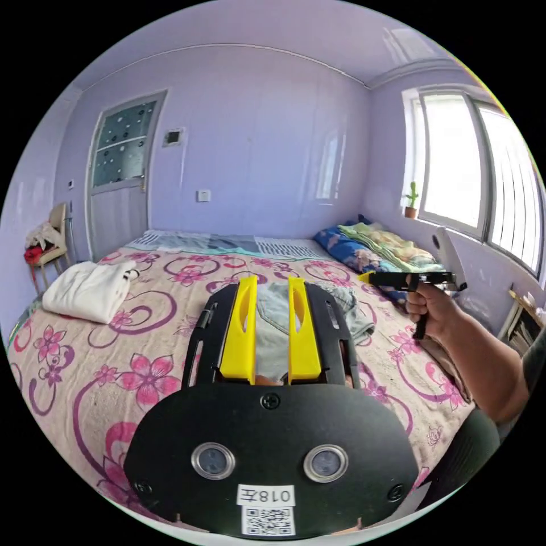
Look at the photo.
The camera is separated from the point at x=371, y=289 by 84.1 cm.
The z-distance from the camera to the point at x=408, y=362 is 36.4 cm.
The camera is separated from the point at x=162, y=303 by 46.8 cm.
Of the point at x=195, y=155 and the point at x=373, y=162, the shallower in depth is the point at x=195, y=155.
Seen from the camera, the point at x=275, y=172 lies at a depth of 145.7 cm.
